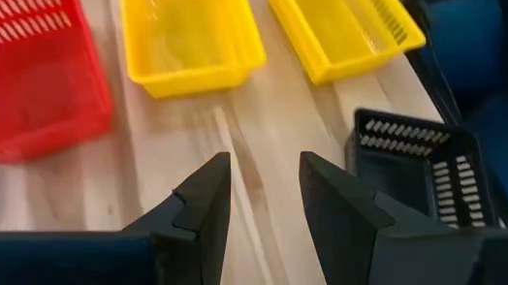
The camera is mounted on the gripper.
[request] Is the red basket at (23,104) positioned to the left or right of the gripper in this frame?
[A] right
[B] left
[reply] B
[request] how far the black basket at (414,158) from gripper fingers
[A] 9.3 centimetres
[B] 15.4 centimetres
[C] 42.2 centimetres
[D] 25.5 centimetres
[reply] D
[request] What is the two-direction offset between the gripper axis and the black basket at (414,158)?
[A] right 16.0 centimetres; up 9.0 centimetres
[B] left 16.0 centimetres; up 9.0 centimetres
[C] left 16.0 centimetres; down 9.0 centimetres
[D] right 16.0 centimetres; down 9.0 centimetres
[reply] D
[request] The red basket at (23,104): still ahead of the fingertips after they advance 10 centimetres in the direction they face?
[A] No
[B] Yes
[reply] B
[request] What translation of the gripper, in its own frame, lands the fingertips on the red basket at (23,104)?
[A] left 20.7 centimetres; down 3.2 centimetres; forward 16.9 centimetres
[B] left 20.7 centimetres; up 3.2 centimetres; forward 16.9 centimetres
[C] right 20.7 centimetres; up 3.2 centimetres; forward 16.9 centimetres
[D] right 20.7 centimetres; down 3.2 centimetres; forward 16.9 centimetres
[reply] A
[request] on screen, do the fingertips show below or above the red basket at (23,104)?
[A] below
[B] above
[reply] A
